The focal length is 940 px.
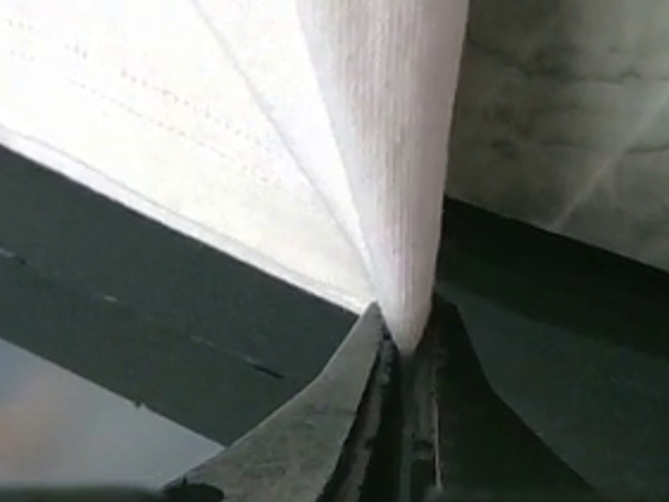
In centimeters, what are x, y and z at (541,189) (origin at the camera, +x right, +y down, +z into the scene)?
(3.0, -0.9, 13.1)

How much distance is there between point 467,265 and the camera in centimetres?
15.0

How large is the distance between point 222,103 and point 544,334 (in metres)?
0.064

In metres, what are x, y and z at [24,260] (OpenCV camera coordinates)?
(-0.076, 0.002, 0.242)

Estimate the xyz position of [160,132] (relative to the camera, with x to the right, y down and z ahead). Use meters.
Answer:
(-0.030, -0.021, 0.167)

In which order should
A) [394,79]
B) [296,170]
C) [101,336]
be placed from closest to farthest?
[394,79] < [296,170] < [101,336]

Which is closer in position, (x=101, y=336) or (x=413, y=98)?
(x=413, y=98)

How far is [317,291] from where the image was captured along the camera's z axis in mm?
178

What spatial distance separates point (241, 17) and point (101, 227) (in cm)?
8.8

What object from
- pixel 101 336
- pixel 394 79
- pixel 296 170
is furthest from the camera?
pixel 101 336

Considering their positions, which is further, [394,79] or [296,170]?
[296,170]

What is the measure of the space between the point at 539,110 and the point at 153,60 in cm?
6.6

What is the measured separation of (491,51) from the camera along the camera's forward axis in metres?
0.118

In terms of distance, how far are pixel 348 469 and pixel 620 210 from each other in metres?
0.062

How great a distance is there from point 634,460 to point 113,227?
116mm

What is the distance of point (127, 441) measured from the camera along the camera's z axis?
1.020ft

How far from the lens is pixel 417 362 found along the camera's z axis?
0.121 metres

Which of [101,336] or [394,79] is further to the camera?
[101,336]

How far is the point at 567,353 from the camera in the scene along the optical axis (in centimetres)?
15.2

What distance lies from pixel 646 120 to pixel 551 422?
75 millimetres

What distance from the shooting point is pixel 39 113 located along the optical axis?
0.182m

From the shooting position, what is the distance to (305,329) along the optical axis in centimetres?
19.2

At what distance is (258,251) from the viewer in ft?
0.589
